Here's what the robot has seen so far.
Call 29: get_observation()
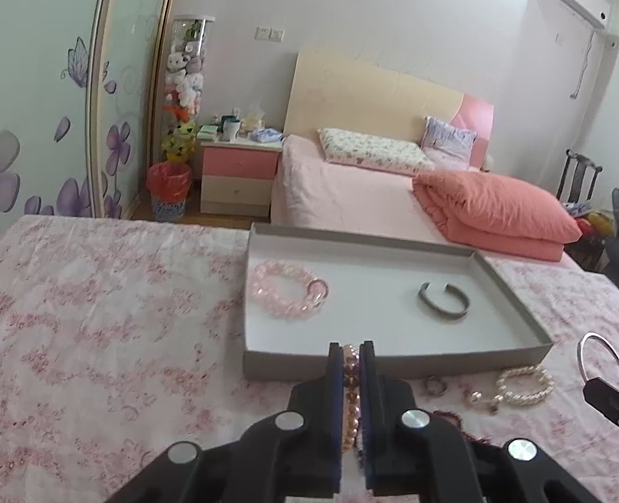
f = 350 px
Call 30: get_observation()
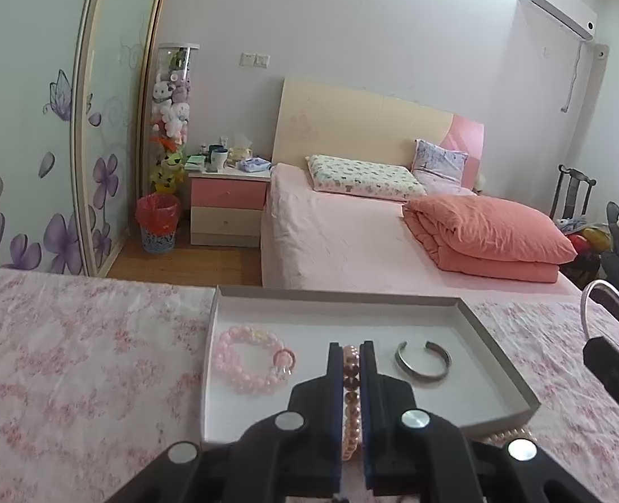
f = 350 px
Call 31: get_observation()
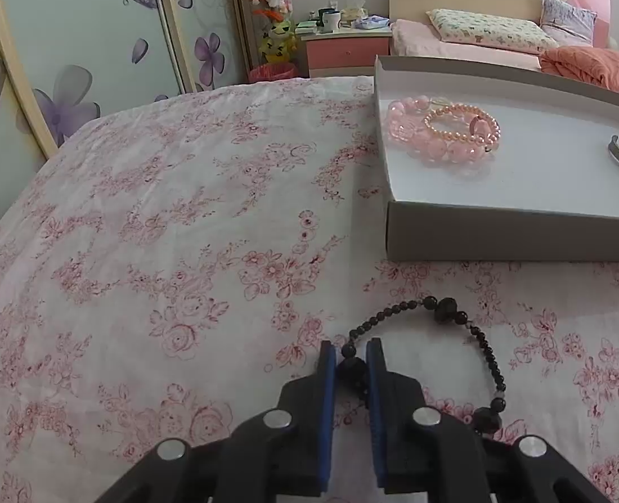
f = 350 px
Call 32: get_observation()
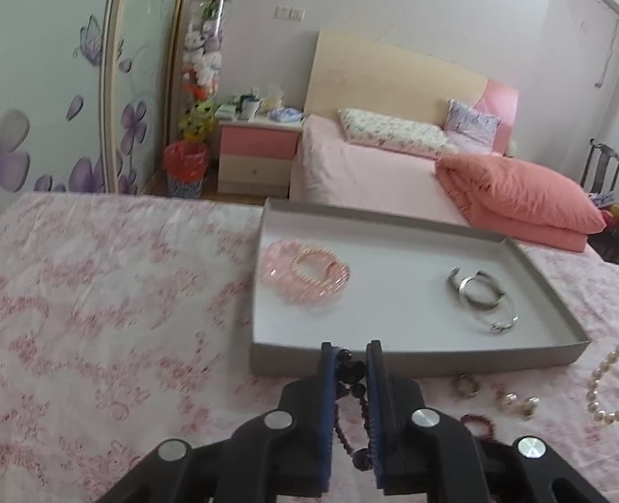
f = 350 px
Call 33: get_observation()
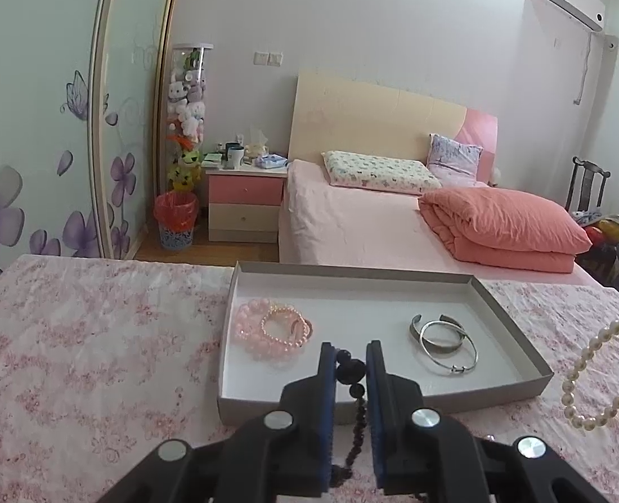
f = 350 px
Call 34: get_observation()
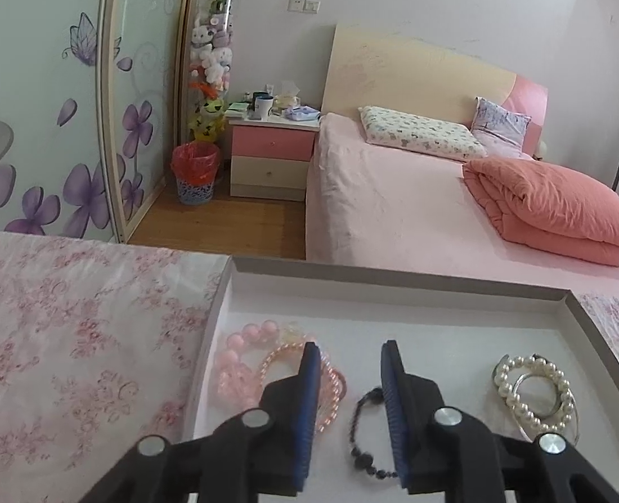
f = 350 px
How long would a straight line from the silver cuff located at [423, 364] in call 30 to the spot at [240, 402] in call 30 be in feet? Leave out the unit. 0.7
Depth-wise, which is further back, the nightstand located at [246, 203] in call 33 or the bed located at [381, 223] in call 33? nightstand
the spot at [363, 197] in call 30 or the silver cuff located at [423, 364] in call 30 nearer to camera silver cuff located at [423, 364] in call 30
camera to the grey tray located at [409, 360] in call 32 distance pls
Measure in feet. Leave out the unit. 0.8
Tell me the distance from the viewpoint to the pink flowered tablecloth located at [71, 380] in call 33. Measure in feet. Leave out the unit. 0.8
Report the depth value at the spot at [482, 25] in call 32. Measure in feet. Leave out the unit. 5.8
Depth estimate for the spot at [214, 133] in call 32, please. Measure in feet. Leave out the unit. 6.3
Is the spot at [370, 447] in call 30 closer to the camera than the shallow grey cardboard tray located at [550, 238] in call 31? Yes
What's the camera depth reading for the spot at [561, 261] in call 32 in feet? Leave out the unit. 1.5
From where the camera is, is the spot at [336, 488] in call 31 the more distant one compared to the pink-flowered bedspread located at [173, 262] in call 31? No
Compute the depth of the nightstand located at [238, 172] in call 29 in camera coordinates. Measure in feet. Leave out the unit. 6.4
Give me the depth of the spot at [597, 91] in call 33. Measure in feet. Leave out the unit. 6.9
